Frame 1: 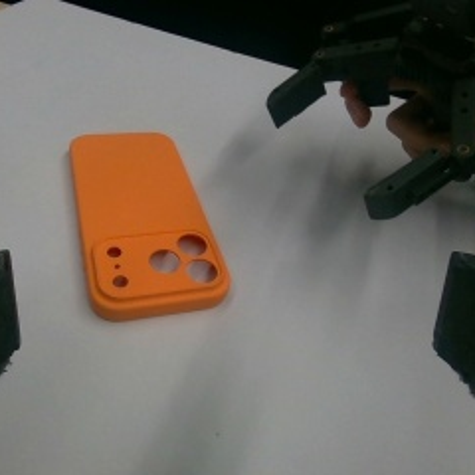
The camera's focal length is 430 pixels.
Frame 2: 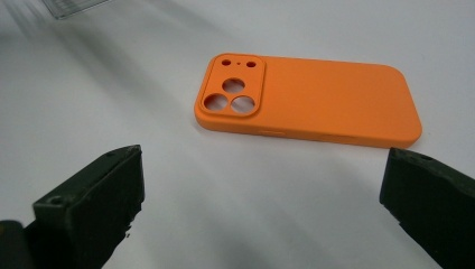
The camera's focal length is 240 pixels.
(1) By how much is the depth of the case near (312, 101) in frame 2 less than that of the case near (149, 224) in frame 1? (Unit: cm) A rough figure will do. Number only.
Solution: 8
